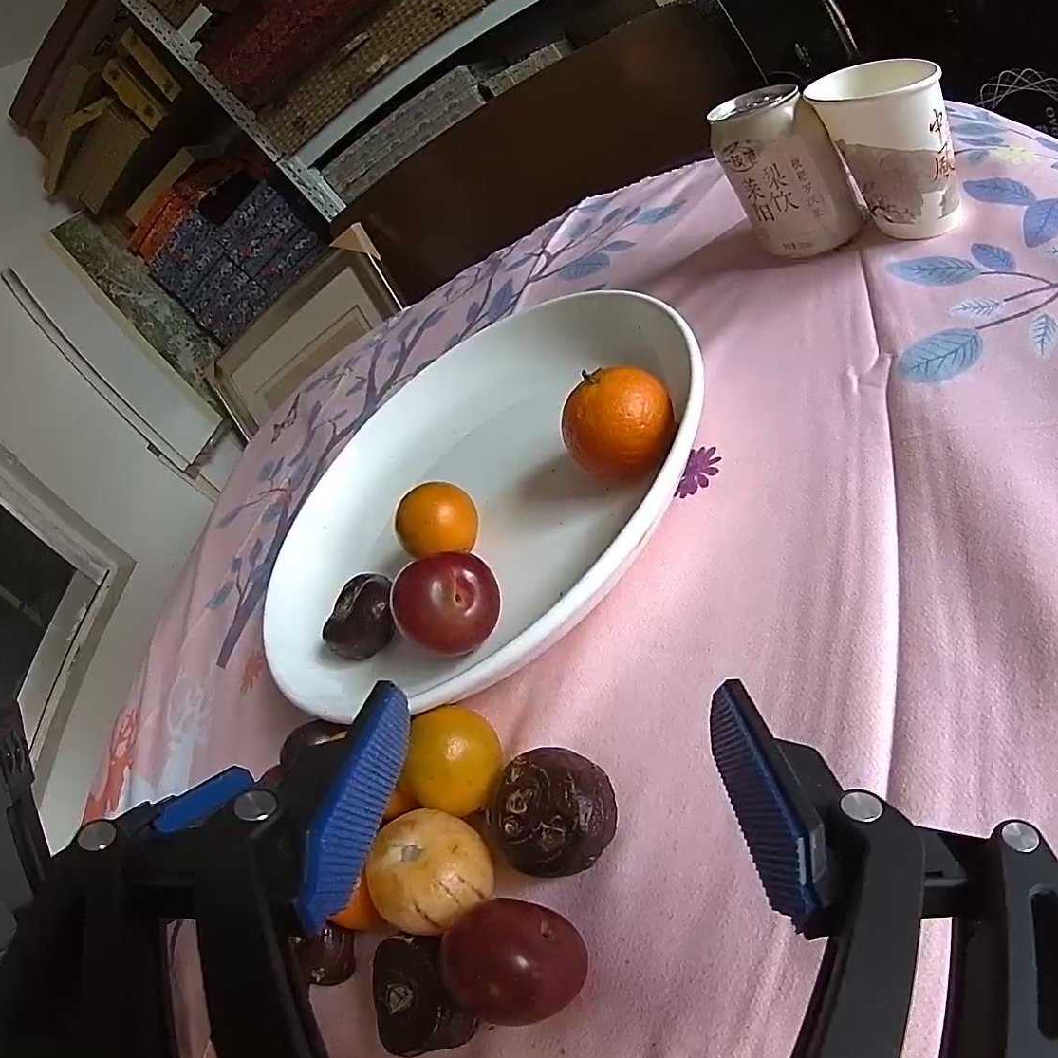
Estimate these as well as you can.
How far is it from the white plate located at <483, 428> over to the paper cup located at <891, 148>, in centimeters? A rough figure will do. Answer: 27 cm
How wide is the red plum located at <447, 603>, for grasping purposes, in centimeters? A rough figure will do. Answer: 4 cm
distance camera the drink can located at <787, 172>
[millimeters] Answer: 234 mm
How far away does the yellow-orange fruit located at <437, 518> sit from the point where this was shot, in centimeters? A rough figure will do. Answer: 25 cm
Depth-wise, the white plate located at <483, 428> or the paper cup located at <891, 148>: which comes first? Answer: The paper cup
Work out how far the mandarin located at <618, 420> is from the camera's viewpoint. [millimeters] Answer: 211 mm
